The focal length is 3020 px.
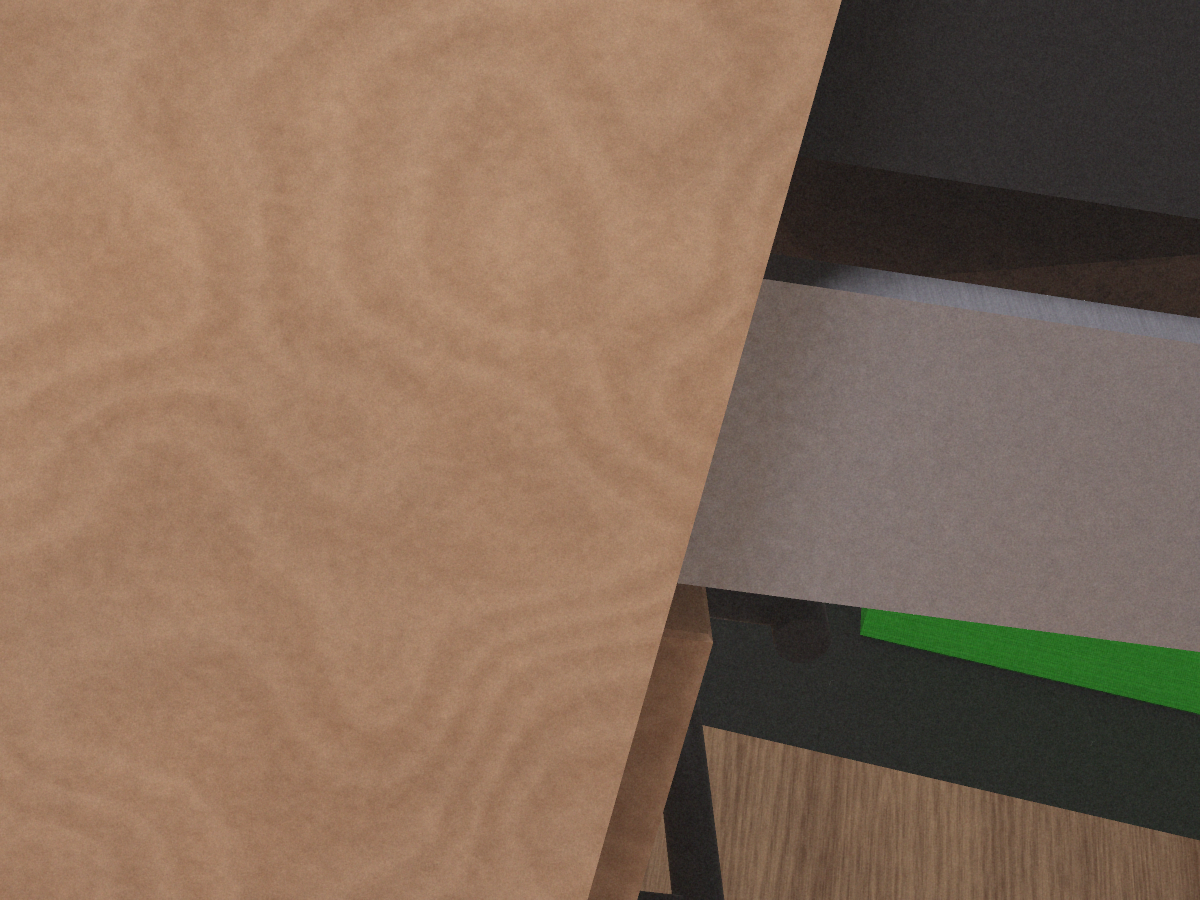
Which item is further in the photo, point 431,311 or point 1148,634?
point 1148,634

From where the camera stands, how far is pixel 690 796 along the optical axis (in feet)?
2.14

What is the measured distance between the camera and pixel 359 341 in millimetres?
458

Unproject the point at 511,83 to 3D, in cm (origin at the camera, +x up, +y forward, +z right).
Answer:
(5.3, 43.4, -1.3)

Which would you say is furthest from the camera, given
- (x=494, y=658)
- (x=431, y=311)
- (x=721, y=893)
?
(x=721, y=893)

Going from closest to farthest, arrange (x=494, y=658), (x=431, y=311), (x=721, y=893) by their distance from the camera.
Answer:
(x=431, y=311) < (x=494, y=658) < (x=721, y=893)

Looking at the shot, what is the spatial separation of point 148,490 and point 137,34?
0.08 meters

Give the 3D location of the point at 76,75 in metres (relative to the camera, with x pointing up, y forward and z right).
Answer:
(0.053, 0.429, -0.074)

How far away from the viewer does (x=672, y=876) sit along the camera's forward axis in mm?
637

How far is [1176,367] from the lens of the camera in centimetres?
48.5

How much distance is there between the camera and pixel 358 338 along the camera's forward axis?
1.502ft

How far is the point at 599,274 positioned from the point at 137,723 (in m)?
0.12

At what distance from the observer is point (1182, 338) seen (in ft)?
1.58

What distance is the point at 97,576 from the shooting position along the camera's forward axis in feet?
1.58

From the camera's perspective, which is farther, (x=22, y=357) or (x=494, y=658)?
(x=494, y=658)

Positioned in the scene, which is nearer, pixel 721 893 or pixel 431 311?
pixel 431 311

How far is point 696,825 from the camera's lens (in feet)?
2.11

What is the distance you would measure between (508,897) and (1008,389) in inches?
5.01

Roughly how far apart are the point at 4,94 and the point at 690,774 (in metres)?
0.28

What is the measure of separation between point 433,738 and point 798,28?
0.14m

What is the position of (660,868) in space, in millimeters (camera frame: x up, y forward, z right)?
(-115, 832, 17)

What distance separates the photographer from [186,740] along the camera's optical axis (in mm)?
503
